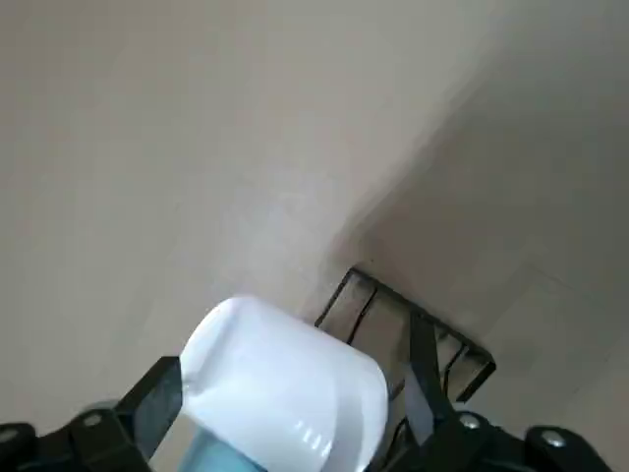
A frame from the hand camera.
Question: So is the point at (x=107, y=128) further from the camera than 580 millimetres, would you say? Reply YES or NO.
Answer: NO

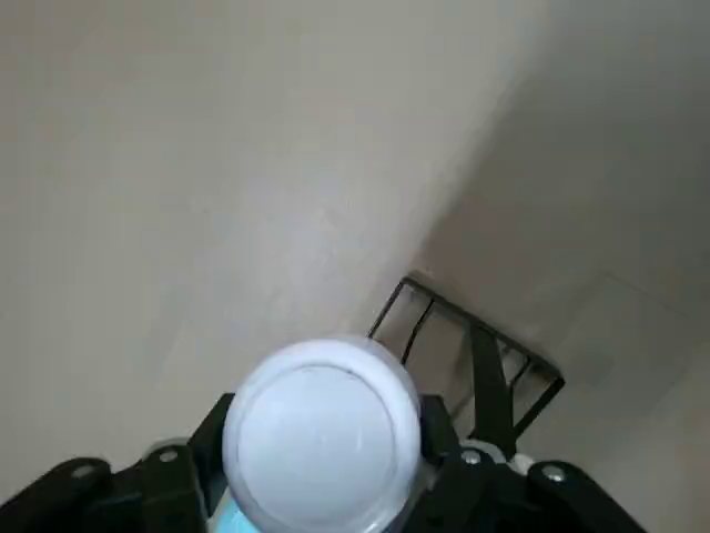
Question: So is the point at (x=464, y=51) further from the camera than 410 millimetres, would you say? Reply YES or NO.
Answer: NO

